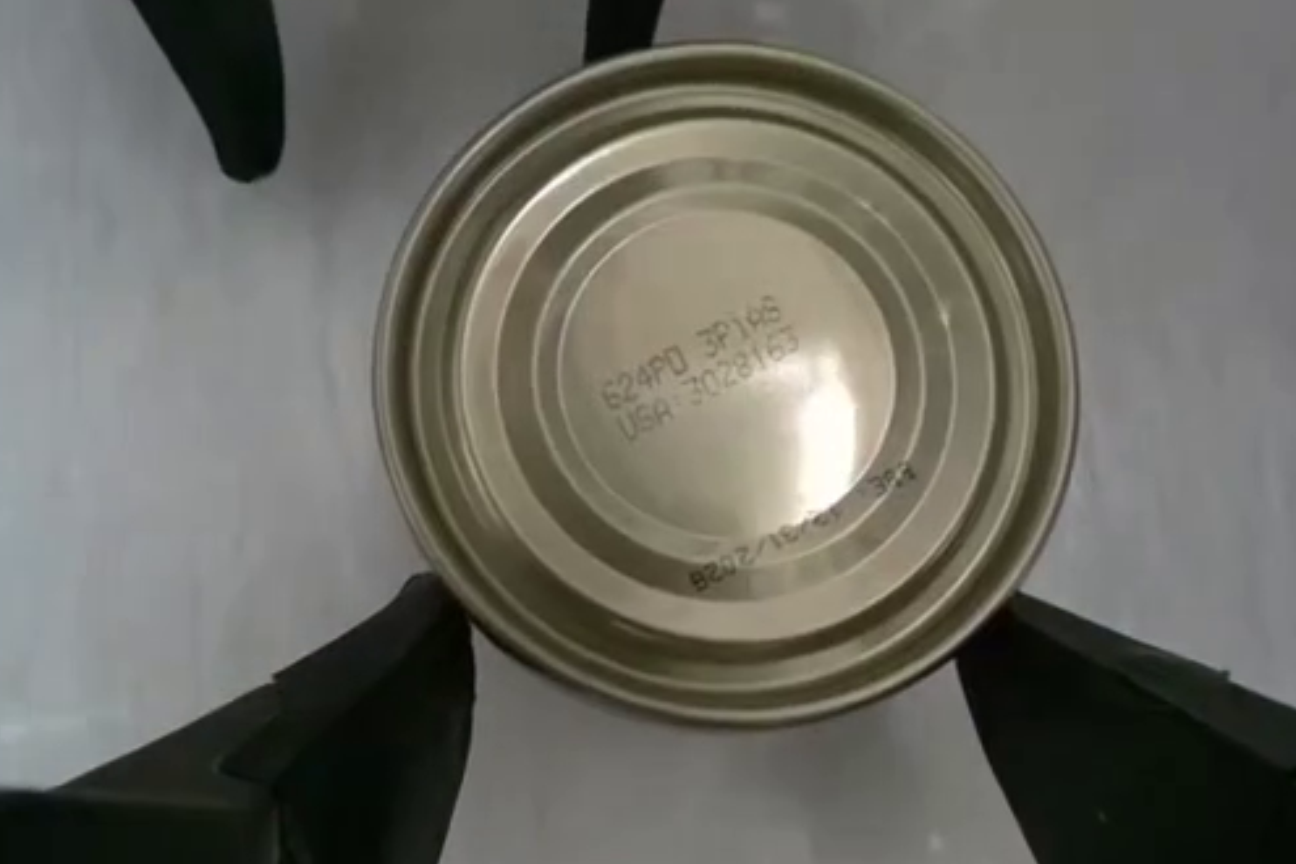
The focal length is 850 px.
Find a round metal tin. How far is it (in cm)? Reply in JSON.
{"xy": [726, 341], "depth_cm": 9.3}
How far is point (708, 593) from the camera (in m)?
0.09
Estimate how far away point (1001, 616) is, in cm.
9.4
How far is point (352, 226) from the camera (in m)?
0.15
